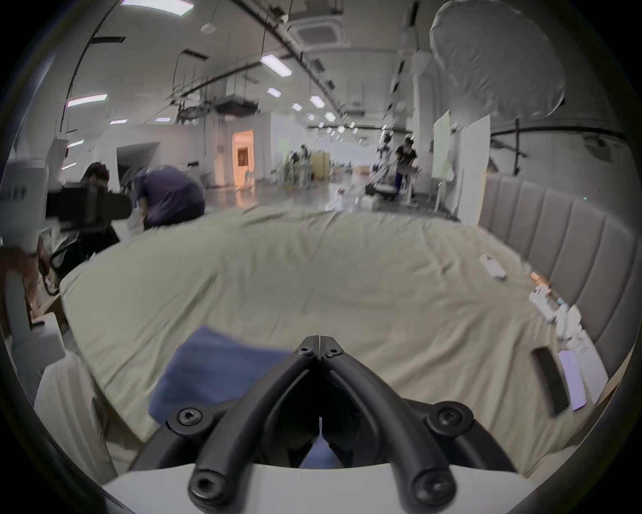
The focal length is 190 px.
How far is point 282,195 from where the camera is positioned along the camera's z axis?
460.3cm

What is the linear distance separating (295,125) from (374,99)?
3.278 metres

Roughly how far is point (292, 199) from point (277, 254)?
3956 mm

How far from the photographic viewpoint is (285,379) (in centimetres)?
6.6

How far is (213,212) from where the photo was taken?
3.413 feet

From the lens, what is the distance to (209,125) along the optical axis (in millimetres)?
5370

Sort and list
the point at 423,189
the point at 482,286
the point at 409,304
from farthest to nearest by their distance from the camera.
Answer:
1. the point at 423,189
2. the point at 482,286
3. the point at 409,304

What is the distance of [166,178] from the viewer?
828 mm

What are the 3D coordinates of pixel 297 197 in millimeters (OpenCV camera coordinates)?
(-570, -1456, 4438)

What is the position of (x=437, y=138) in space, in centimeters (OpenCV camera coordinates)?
(261.6, -267.5, 318.2)

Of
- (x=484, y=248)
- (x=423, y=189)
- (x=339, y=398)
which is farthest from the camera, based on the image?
(x=423, y=189)

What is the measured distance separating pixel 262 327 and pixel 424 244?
1.983 feet

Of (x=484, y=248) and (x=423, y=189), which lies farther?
(x=423, y=189)

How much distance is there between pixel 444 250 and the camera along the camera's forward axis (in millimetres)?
578

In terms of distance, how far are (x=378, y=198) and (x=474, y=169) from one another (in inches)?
83.27

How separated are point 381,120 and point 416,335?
7944mm

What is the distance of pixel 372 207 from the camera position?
3.081 m

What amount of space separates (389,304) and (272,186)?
642.1cm

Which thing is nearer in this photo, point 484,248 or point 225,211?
point 484,248

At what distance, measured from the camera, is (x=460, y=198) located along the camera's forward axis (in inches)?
106.45

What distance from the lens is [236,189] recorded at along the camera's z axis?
577.3 cm

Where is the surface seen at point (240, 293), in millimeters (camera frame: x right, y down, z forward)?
(-170, 76, 374)

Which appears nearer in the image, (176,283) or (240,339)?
(240,339)
